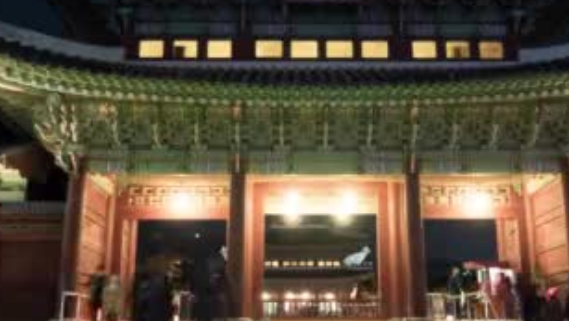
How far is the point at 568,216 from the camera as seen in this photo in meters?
16.9

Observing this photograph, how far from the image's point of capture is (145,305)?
8092 mm

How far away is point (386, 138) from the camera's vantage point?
57.9 ft

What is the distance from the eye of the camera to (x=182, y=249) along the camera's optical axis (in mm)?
8961

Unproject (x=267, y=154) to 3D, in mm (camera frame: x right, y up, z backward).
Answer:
(-408, 157, -17701)

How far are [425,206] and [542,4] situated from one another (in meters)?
6.86

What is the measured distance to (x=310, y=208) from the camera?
20317 mm

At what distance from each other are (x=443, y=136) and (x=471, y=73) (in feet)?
7.18

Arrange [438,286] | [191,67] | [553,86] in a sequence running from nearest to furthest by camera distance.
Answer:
[553,86] < [191,67] < [438,286]

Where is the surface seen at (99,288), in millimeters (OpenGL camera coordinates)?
(-4044, -2784, -15621)

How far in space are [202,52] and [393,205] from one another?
693 cm

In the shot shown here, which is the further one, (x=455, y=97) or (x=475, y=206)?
(x=475, y=206)

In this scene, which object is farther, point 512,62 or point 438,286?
point 438,286

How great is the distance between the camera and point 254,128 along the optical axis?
1760 cm

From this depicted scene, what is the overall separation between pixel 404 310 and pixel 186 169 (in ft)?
22.5

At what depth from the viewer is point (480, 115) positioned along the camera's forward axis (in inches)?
674

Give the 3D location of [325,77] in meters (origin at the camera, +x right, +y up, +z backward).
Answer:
(1.01, 2.05, -16.68)

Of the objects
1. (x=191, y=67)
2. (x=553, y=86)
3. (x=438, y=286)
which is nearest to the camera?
(x=553, y=86)

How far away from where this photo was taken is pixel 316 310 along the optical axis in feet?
69.3

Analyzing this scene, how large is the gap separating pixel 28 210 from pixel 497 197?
13.4 meters

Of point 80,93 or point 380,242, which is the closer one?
point 80,93

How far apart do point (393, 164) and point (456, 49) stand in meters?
4.19

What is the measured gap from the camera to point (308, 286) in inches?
1146
